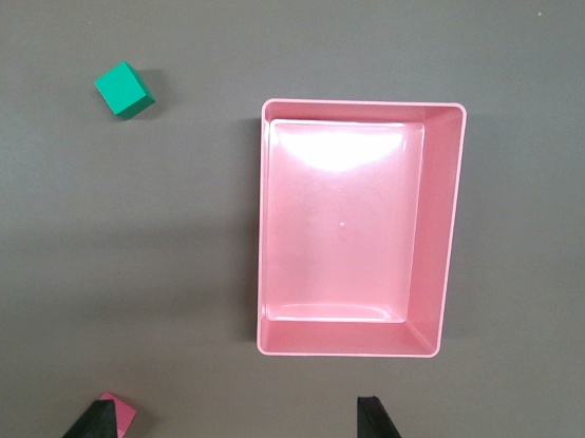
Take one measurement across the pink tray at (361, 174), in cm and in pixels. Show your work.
Actual size ≈ 32.5 cm
Opposite edges: (357, 355), (364, 103)
Size in pixels = sqrt((364 - 357)^2 + (355 - 103)^2) = 252 px
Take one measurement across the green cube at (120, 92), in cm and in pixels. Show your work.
Actual size ≈ 5.2 cm
Opposite edges: (107, 102), (141, 79)
Size in pixels = sqrt((141 - 107)^2 + (102 - 79)^2) = 41 px
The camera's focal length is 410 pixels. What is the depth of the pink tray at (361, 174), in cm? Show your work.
Distance from the camera = focal length * actual size / size in pixels = 410 * 32.5 / 252 = 52.9 cm
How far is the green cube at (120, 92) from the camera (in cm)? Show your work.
Distance from the camera = focal length * actual size / size in pixels = 410 * 5.2 / 41 = 52.0 cm
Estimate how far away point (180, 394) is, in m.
0.66
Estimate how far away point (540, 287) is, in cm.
62.0
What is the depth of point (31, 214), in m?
0.60
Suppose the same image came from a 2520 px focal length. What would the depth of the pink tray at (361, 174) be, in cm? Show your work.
Distance from the camera = focal length * actual size / size in pixels = 2520 * 32.5 / 252 = 325.0 cm
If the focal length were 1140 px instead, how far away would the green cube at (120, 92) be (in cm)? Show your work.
Distance from the camera = focal length * actual size / size in pixels = 1140 * 5.2 / 41 = 144.6 cm
